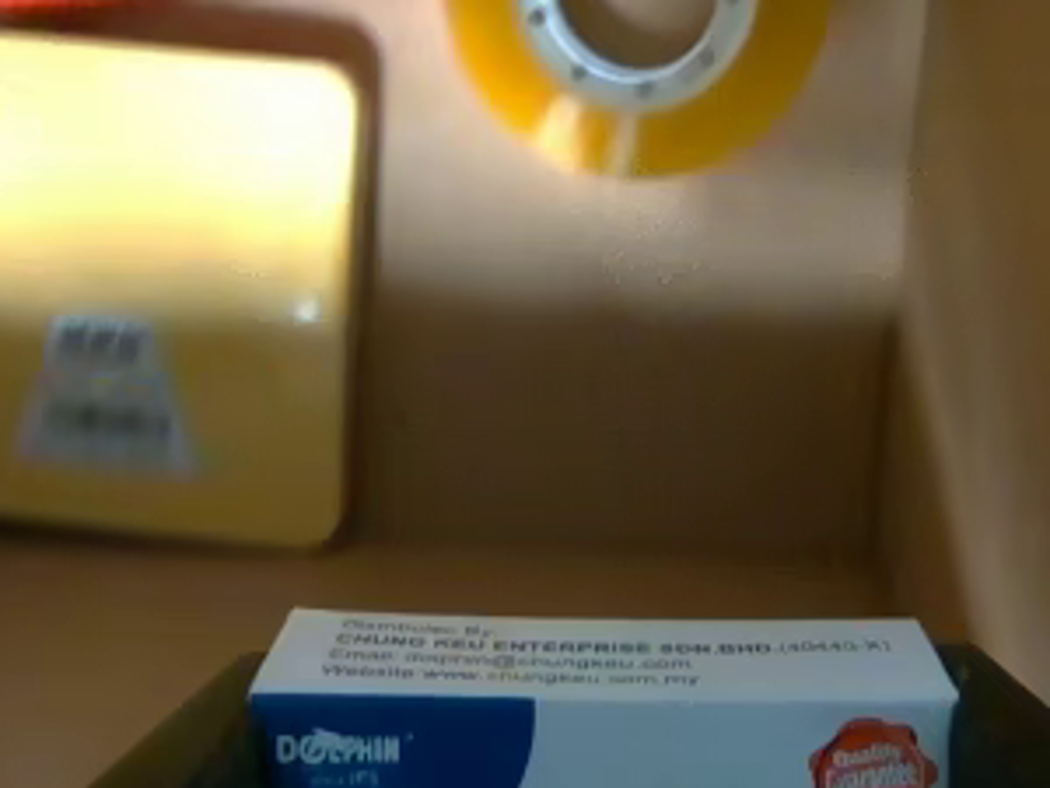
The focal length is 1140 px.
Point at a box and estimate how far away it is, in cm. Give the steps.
Position in the image: (596, 786)
Opposite edges: (274, 784), (943, 784)
Apparent size = 943 - 274 = 669 px
True size ≈ 4.7 cm
Distance = focal length * true size / apparent size = 1140 * 4.7 / 669 = 8.0 cm
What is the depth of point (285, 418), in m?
0.186
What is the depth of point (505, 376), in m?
0.193
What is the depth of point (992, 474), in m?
0.144
